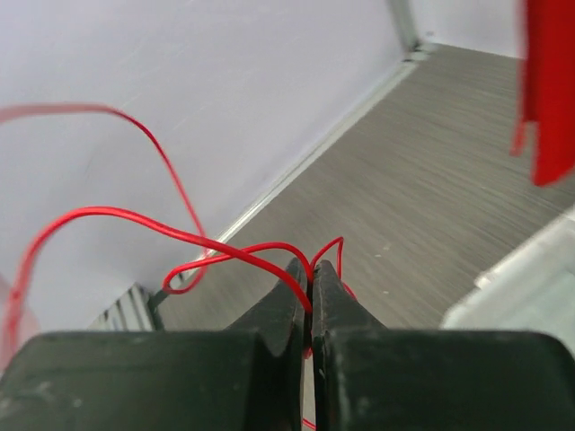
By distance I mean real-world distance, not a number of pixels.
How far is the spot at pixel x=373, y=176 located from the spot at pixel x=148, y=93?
36.6 centimeters.
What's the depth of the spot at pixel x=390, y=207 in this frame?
54.7 centimeters.
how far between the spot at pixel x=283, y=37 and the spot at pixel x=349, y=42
14.1 centimeters.
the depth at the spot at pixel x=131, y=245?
71.3 centimeters.
